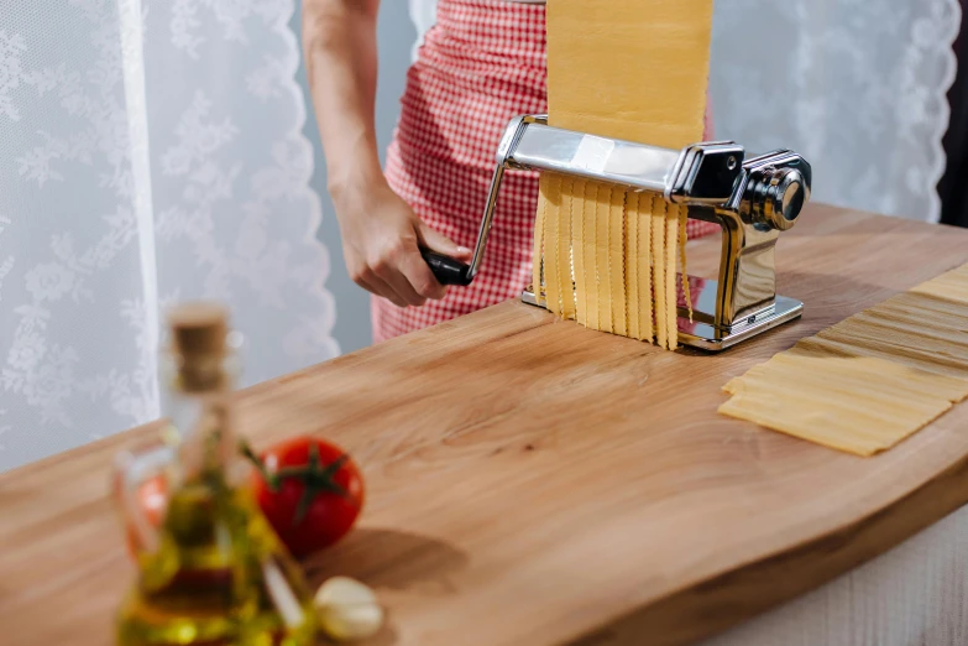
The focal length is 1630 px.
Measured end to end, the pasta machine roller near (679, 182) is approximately 8 inches.
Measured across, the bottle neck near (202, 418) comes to 1 inch.
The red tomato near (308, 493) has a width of 2 inches.
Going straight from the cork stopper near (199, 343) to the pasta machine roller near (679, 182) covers 18 inches.
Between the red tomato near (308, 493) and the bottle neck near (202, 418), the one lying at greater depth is the red tomato.
